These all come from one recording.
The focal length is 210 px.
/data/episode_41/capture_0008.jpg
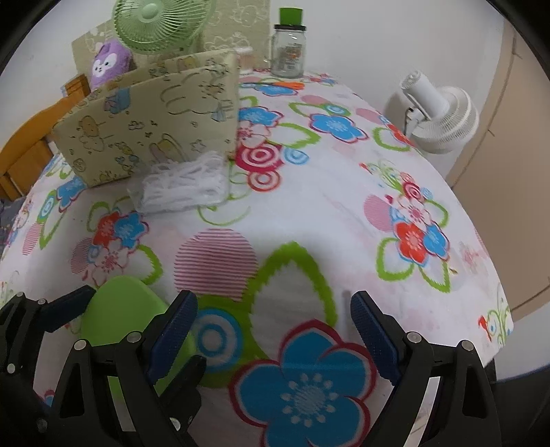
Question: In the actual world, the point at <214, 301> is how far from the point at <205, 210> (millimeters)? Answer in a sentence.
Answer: I'd say 74 mm.

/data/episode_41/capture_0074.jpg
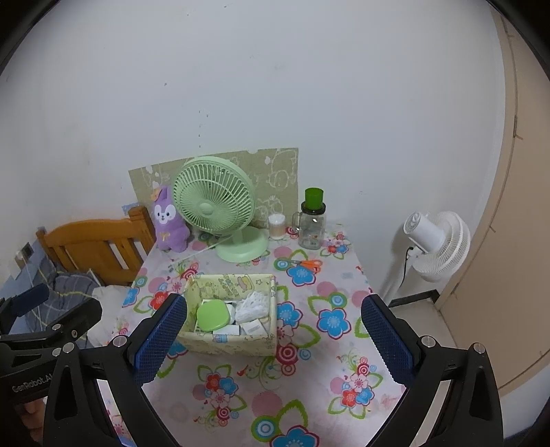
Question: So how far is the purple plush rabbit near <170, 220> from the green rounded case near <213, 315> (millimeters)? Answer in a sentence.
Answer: My estimate is 362 mm.

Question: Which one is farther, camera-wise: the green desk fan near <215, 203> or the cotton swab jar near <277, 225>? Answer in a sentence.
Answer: That would be the cotton swab jar.

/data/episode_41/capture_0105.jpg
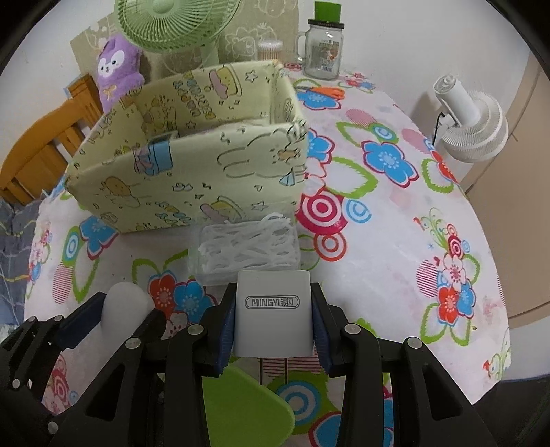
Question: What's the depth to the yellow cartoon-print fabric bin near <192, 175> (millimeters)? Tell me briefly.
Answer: Somewhere near 127 mm.

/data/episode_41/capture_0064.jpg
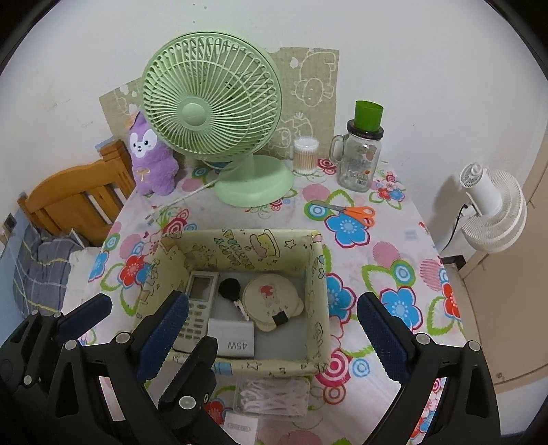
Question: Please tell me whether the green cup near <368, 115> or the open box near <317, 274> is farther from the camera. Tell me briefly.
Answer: The green cup.

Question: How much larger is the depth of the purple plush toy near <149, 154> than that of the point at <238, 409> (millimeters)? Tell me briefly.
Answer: Just about 206 mm.

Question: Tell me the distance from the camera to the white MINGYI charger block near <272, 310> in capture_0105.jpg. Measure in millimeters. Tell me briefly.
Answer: 97 mm or so.

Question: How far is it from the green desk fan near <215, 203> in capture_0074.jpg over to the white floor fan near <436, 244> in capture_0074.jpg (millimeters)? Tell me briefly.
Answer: Close to 746 mm.

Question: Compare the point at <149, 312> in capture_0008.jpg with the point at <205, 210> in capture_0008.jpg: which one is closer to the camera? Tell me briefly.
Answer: The point at <149, 312> in capture_0008.jpg, it seems.

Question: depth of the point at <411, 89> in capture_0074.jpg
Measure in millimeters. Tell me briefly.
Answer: Somewhere near 468 mm.

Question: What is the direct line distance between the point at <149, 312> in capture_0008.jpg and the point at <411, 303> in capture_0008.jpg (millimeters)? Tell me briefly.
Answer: 172 mm

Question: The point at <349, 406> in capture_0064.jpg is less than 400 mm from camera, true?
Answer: Yes.

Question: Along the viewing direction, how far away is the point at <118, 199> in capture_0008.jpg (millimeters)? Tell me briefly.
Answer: Estimated at 168 mm.

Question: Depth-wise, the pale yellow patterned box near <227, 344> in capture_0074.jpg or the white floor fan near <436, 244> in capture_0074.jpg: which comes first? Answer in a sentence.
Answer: I'd say the pale yellow patterned box.

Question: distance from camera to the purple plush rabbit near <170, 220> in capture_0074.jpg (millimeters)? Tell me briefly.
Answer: 626 mm or so.

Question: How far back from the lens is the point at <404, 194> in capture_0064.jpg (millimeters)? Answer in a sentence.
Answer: The camera is 408 mm from the point at <404, 194> in capture_0064.jpg.

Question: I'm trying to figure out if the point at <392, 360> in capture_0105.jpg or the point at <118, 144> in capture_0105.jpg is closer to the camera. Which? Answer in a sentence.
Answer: The point at <392, 360> in capture_0105.jpg is closer to the camera.

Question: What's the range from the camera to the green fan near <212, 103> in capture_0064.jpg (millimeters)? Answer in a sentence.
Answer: I'd say 212 mm.

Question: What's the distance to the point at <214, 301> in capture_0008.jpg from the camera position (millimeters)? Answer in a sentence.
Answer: I'd say 122 mm.

